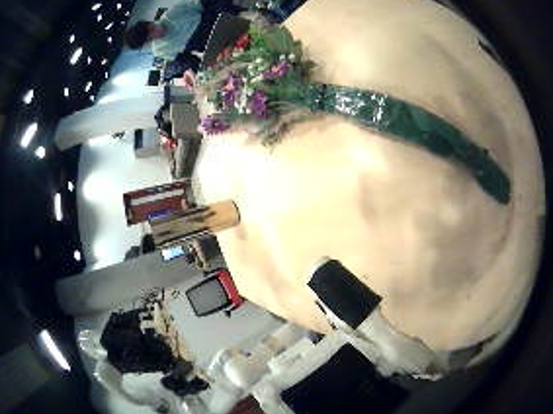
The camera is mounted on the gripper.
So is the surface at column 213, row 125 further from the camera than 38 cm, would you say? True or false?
False
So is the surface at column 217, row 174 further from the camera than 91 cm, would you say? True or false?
False
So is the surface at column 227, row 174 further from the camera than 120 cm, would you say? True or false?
False
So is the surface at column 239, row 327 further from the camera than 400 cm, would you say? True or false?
False
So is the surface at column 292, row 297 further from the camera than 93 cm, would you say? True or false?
False
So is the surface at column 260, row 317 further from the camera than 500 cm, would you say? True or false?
False
